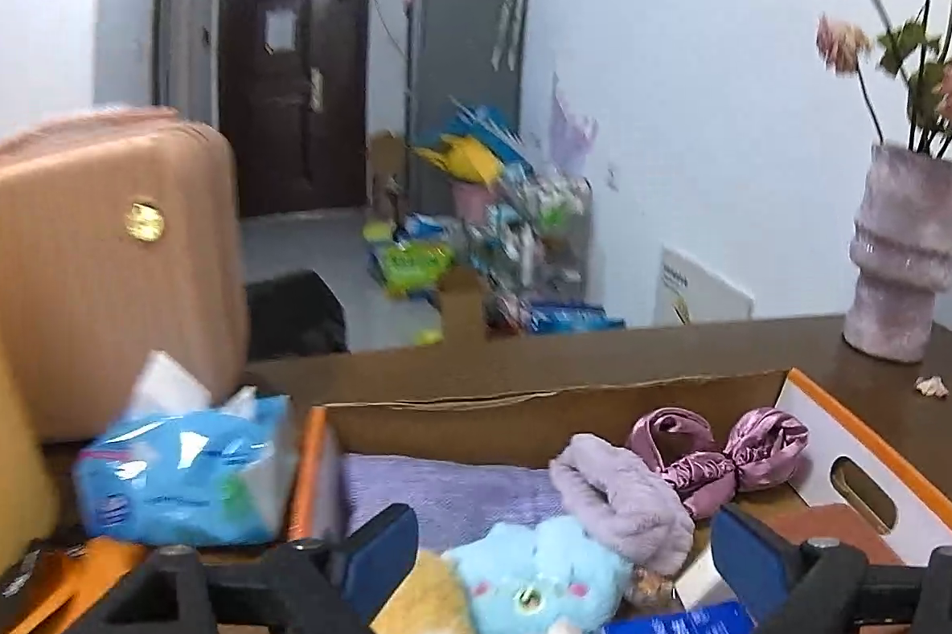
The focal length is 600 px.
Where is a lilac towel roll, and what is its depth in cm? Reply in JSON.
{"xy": [455, 502], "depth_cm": 31.6}
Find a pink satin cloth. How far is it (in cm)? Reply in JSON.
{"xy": [768, 440], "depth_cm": 37.6}
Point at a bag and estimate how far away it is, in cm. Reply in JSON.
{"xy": [102, 222], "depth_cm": 30.5}
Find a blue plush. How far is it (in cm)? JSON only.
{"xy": [527, 578], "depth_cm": 26.6}
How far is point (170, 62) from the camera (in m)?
2.695
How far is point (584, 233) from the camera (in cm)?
205.5
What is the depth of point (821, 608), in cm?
7.6
